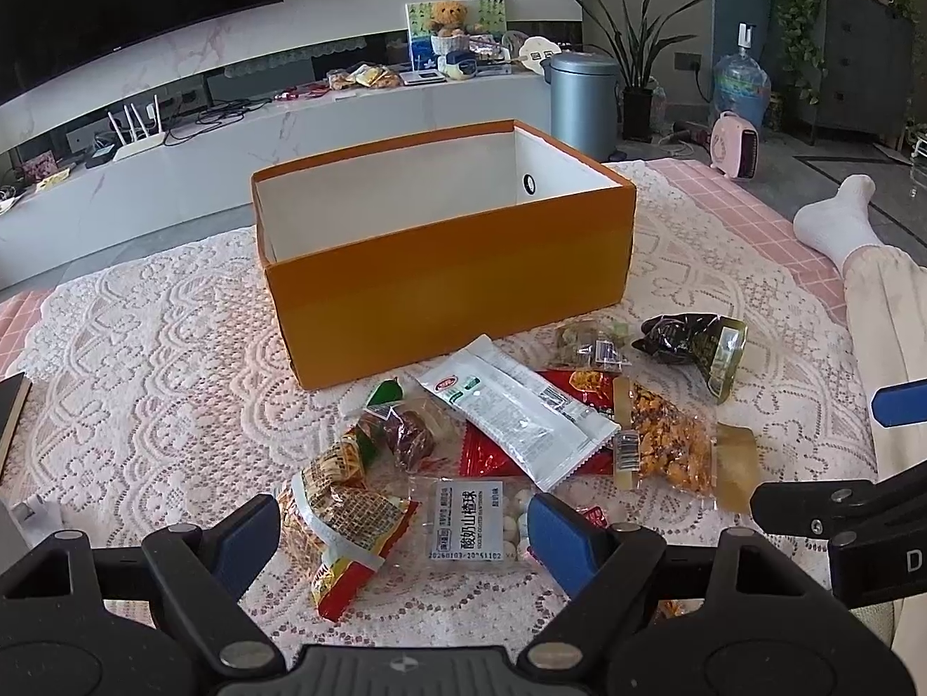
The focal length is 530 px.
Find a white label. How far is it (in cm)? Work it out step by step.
Location: (471, 521)
Edges: (435, 519), (502, 521)
Apparent size = √((502 - 435)² + (521 - 519)²) = 67 px
Physical size ≈ 3.8 cm
Depth = focal length × physical size / apparent size = 530 × 3.8 / 67 = 30.1 cm
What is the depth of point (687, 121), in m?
2.03
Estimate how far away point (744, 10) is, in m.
1.68
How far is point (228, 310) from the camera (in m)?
0.50
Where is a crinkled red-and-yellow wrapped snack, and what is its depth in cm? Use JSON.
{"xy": [342, 521], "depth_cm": 26.5}
